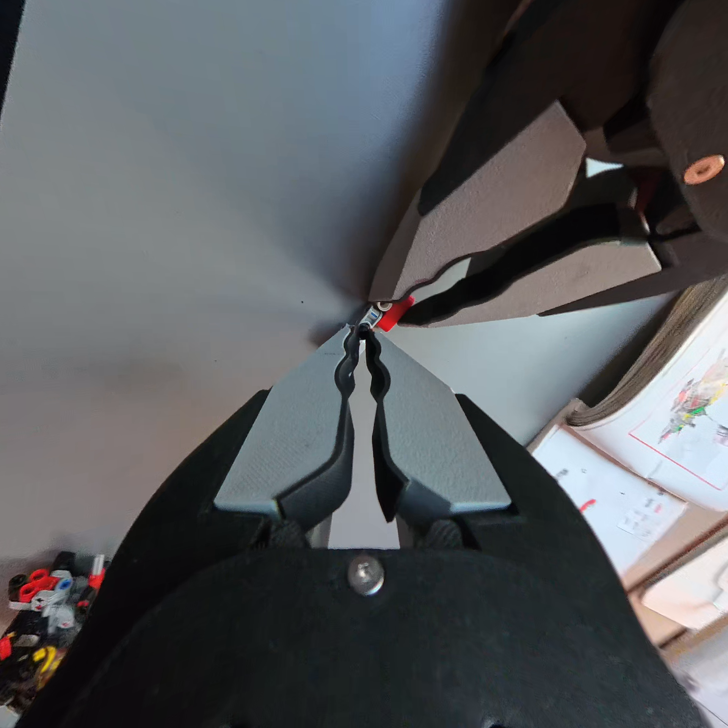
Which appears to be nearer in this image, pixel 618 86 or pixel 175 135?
pixel 618 86

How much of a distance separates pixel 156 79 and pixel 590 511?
0.38m

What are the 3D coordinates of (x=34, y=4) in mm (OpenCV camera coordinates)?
(-111, -121, 102)

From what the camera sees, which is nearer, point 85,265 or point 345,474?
point 345,474

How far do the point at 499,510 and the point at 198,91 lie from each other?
0.566 ft

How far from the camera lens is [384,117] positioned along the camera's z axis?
12.9 cm

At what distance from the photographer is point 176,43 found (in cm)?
11.1

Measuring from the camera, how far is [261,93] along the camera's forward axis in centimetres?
12.0

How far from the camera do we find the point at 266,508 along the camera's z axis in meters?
0.06

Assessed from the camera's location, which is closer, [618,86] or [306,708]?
[306,708]

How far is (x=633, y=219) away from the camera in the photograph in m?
0.09

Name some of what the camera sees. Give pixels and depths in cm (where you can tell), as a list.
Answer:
- open illustrated building-instruction booklet [669,441]: 22.2 cm
- black pin [361,329]

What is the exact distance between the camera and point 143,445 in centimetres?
18.0

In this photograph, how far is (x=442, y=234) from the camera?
0.10 meters

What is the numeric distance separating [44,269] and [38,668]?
8.29 inches

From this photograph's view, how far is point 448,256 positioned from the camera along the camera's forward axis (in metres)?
0.11

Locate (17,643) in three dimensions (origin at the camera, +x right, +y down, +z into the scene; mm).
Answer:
(-195, 158, 172)

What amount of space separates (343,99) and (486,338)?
0.14m
